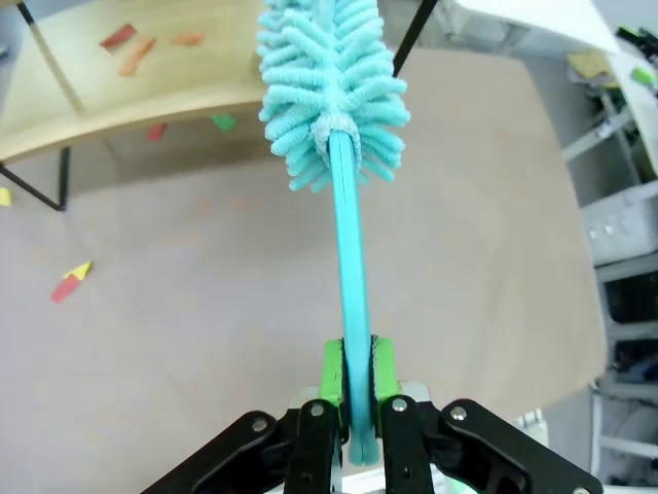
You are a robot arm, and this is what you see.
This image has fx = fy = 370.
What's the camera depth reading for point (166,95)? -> About 29.6cm.
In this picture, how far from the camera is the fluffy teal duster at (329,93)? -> About 14.5cm.
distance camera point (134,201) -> About 42.9cm.
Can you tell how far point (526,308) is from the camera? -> About 49.7cm.
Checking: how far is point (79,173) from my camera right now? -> About 42.0cm.
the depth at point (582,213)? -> About 154.3cm.
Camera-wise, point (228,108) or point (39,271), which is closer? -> Point (228,108).
